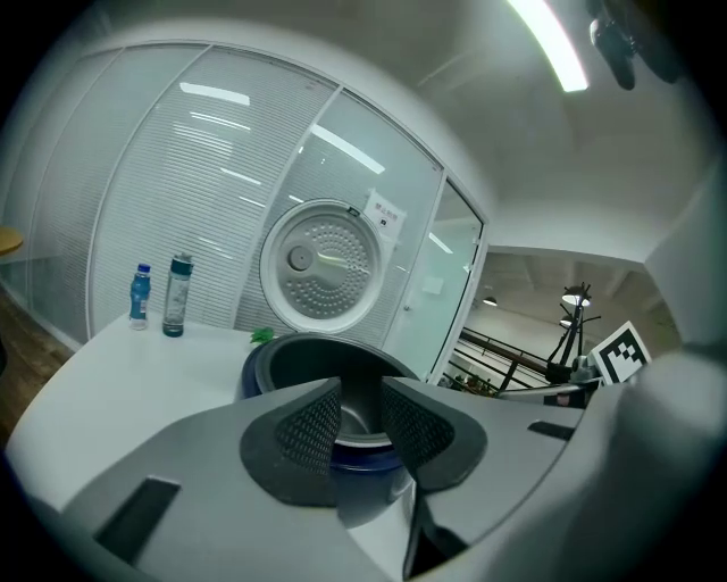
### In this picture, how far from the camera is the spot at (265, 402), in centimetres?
The spot at (265, 402) sits about 6.9 centimetres away.

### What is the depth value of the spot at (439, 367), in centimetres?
187.1 centimetres.

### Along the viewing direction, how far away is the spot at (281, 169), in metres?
Its depth is about 0.782 metres.

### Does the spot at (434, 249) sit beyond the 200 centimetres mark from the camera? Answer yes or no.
no

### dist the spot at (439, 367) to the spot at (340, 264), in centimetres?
Roughly 203.7 centimetres in a straight line.

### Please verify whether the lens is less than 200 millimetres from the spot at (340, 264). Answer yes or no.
no

